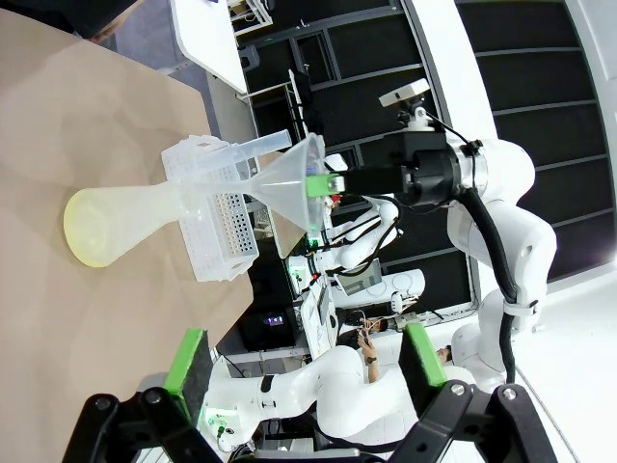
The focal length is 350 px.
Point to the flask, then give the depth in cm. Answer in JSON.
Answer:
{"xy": [145, 213], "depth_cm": 34.9}

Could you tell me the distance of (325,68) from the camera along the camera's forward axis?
4.62 metres

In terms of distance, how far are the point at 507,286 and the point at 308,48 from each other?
5.08m

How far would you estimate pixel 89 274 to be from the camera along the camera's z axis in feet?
1.27

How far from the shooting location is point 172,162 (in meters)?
0.62

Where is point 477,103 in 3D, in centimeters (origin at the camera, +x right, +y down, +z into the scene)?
(223.2, -176.1, 396.7)

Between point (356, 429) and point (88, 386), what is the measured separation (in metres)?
0.55

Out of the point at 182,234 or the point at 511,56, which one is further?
the point at 511,56

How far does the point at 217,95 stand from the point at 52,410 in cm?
390.2

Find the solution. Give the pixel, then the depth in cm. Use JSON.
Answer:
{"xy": [87, 231], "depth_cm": 35.8}

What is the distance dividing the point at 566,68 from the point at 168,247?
5.62 meters

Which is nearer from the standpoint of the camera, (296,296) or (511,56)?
(296,296)

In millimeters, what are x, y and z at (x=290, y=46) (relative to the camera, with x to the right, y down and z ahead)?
(-246, -2816, 4612)

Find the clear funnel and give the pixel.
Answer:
[289, 178]

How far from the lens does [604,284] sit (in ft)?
12.78

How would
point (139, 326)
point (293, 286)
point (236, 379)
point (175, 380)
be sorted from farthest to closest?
point (293, 286) > point (236, 379) > point (139, 326) > point (175, 380)

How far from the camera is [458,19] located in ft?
12.44

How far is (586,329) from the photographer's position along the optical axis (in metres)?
3.26

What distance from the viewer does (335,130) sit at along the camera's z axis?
473.8 centimetres

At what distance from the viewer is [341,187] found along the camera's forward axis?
0.36 metres
